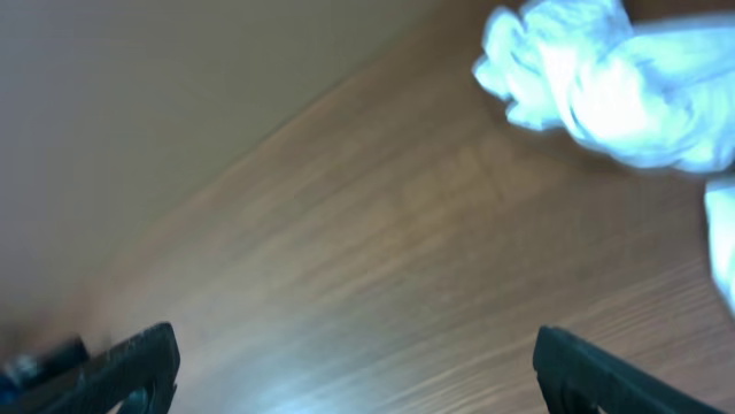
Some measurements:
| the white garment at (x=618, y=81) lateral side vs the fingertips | right |
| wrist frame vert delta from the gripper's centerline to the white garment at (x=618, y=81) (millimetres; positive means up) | 39 |
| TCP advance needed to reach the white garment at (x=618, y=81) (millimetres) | 242 |
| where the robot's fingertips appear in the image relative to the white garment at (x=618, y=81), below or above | below |
